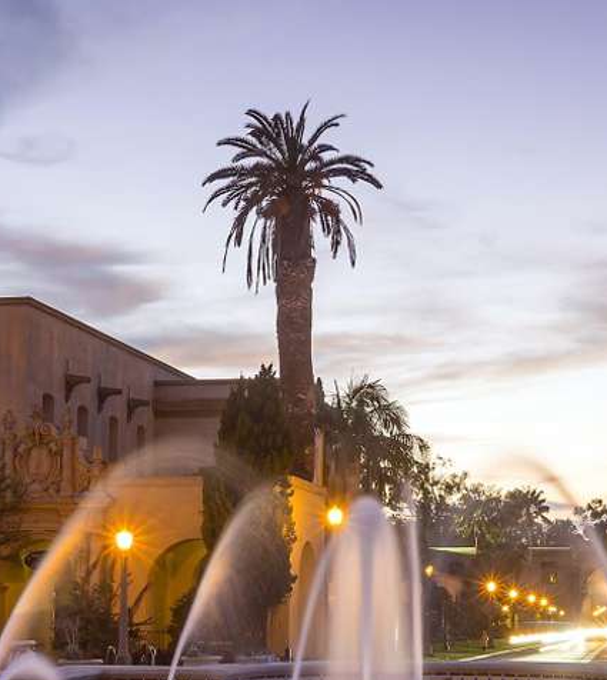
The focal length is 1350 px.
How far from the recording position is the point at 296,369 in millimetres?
38508

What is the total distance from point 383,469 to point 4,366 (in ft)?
52.3

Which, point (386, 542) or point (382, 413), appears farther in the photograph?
point (382, 413)

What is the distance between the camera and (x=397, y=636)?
38767 mm

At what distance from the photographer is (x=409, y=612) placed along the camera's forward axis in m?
47.5

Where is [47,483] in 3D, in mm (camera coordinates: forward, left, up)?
(42442, 8106, -4549)

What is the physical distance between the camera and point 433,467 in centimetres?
6392

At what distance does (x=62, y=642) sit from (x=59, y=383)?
13.8 metres

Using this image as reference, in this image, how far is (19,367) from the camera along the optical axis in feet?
146

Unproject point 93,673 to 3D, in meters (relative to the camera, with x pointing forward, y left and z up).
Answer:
(14.17, 2.25, -3.57)

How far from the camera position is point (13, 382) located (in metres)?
44.4

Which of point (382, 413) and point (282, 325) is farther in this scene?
point (382, 413)

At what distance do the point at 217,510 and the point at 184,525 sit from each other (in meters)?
6.17

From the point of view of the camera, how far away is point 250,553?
35116 millimetres

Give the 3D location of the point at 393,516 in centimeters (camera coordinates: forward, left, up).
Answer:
(5748, -386, -757)

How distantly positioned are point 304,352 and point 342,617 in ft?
25.4

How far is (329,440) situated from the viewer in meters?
47.6

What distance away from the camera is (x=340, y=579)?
4121 centimetres

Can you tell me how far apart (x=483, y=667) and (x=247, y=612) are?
2100 centimetres

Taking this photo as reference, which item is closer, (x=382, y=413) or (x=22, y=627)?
(x=22, y=627)

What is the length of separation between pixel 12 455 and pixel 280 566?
11.5 meters
